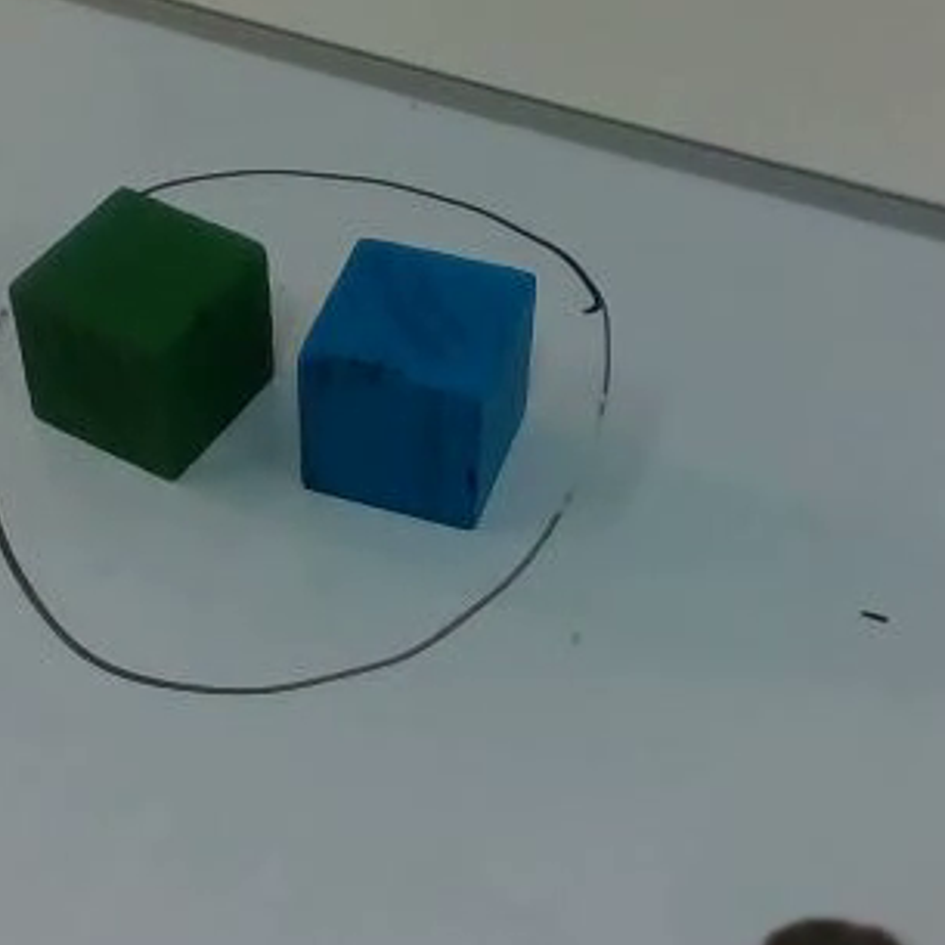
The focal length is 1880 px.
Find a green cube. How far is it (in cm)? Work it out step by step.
Position in the image: (144, 333)
Edge pixels: (27, 270), (262, 388)
Span in pixels = √((262 − 27)² + (388 − 270)²) = 263 px
Real span ≈ 7.3 cm
Depth = focal length × real span ÷ span in pixels = 1880 × 7.3 ÷ 263 = 52.2 cm
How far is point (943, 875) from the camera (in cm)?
43.4
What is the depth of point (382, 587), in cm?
49.1
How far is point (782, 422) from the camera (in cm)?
53.2
